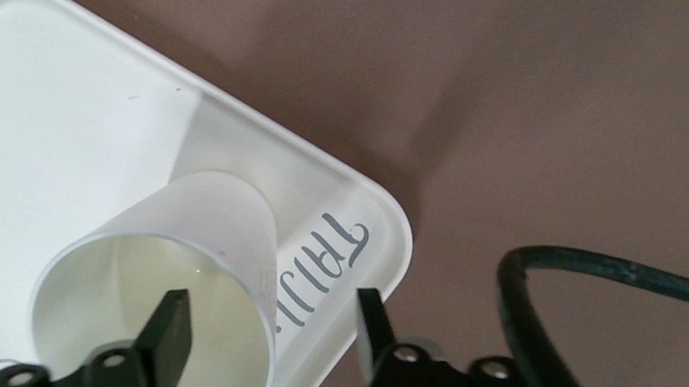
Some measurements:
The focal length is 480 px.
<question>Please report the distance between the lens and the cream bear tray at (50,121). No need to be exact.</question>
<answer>around 213 mm</answer>
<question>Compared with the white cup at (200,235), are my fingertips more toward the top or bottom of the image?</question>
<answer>bottom</answer>
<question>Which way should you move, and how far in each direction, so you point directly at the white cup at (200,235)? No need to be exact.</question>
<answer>21 mm left and 30 mm up</answer>
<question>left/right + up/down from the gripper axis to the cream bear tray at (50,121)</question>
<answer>102 mm left and 60 mm up</answer>
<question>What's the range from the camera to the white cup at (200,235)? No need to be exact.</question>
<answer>around 148 mm</answer>
